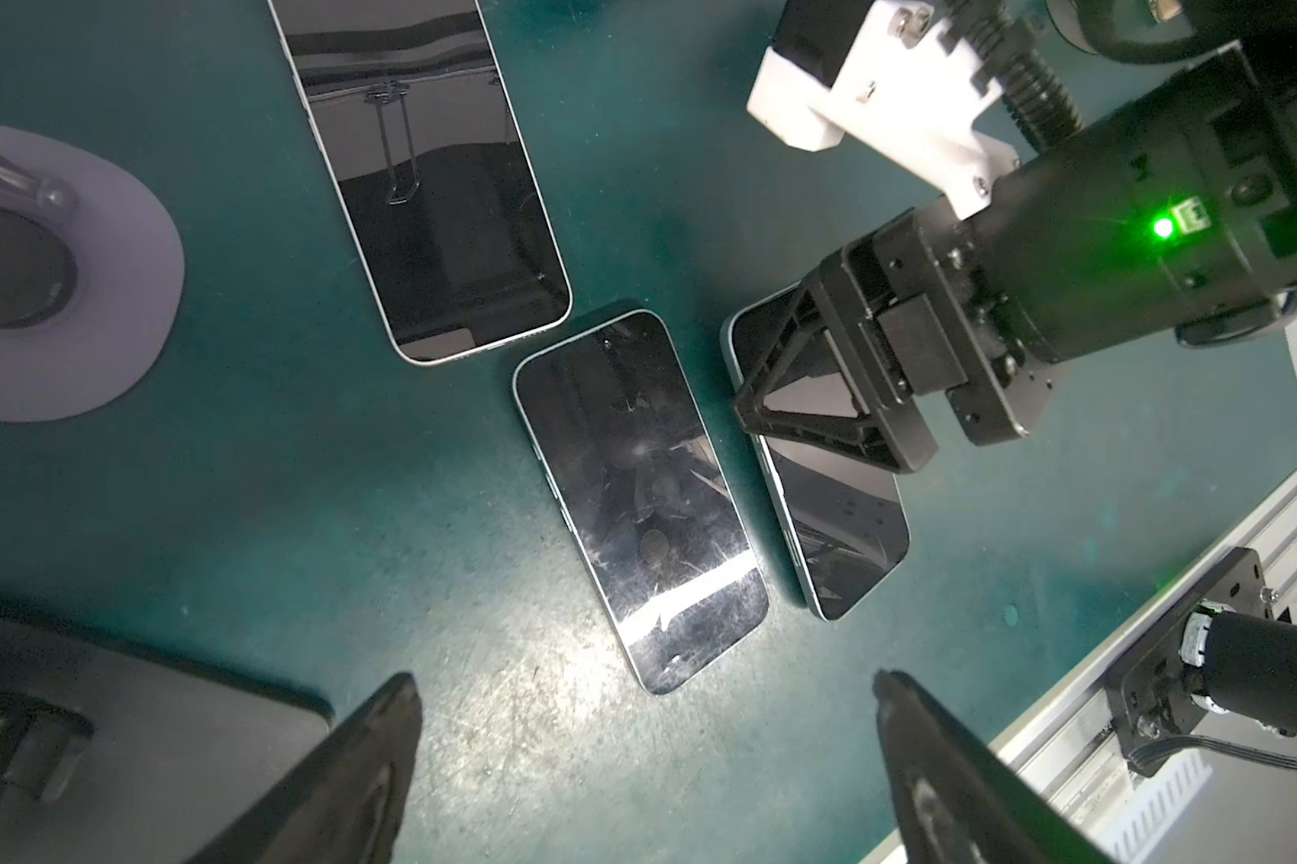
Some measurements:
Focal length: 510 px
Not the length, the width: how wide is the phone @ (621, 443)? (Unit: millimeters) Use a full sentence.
The estimated width of the phone @ (621, 443) is 71 millimeters.
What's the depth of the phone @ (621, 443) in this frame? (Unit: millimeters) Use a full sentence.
In this image, the depth of the phone @ (621, 443) is roughly 217 millimeters.
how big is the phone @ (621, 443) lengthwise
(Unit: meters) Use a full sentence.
End to end, the phone @ (621, 443) spans about 0.147 meters.
